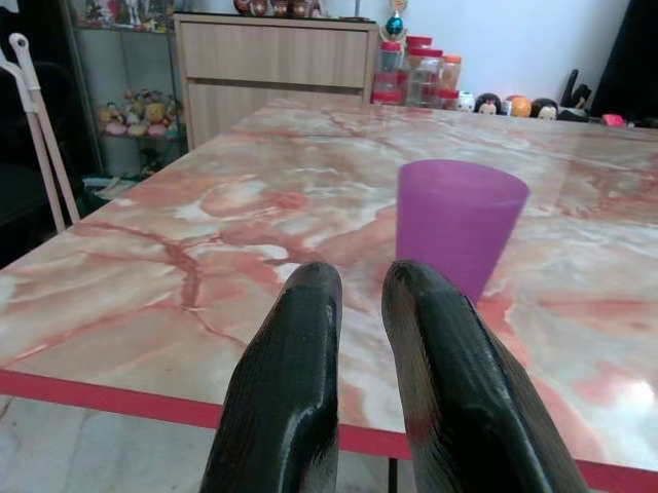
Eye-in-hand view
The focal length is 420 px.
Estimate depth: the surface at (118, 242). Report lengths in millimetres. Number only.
332
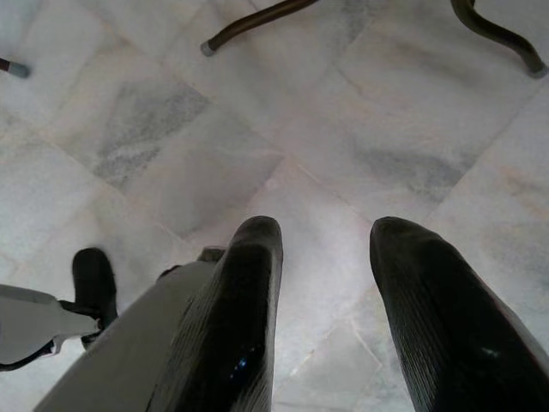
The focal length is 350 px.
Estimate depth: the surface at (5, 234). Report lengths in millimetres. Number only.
673
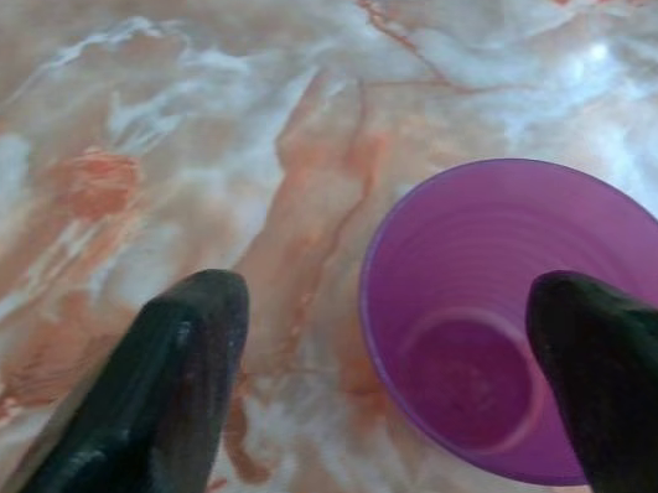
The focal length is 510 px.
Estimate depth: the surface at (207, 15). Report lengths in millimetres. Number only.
294
